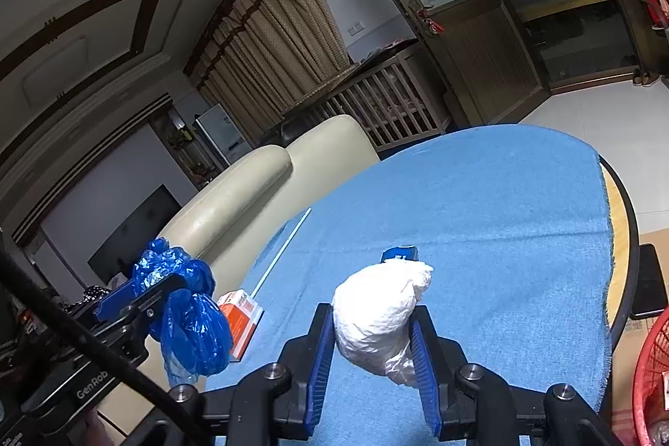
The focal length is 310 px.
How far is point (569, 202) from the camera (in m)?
0.357
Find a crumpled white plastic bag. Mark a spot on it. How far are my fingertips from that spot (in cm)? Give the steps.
Where the fingertips would meet: pixel (370, 314), depth ≈ 12.9 cm
Crumpled white plastic bag: pixel (379, 319), depth ≈ 10.5 cm
Ahead = object depth − fingertip depth = 10.5 − 12.9 = -2.4 cm
Right of the fingertips ≈ 0.3 cm
Down from the fingertips ≈ -0.5 cm
Distance = √(ahead² + right² + down²) = √((-2.4)² + 0.3² + (-0.5)²) = 2.5 cm
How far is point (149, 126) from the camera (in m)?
3.600
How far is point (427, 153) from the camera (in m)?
0.766
